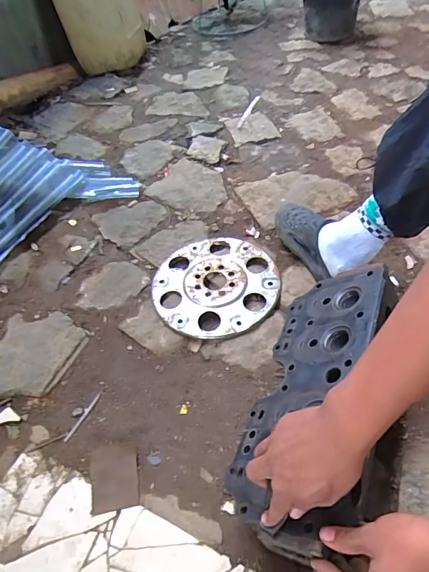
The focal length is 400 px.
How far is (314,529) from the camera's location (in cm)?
43.1

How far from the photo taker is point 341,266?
0.77 meters

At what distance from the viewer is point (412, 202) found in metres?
0.63

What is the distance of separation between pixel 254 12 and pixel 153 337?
1778 mm

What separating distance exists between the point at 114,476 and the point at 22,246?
1.879ft

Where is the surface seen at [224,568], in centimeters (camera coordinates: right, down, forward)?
(1.3, 39.0, 55.6)

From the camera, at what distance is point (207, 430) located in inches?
26.78

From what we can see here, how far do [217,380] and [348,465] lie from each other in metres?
0.38

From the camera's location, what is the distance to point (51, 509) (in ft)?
2.03

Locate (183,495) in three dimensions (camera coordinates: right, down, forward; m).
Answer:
(-0.048, 0.320, 0.617)

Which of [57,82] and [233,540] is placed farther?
[57,82]

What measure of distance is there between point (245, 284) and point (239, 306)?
2.18 inches

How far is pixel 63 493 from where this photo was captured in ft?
2.08

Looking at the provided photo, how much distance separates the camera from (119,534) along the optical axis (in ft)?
1.94

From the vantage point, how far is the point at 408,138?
0.60 meters

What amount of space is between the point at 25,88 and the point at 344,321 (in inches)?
48.50

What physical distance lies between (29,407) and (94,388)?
11.7cm

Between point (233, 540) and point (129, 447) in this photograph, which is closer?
point (233, 540)

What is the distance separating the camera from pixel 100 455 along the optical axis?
664 mm

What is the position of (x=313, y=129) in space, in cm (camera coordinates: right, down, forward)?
(30.6, -48.2, 124.5)

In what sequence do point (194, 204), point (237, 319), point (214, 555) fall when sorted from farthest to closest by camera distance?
1. point (194, 204)
2. point (237, 319)
3. point (214, 555)

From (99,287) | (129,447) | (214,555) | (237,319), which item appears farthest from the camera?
(99,287)

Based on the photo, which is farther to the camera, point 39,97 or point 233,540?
point 39,97
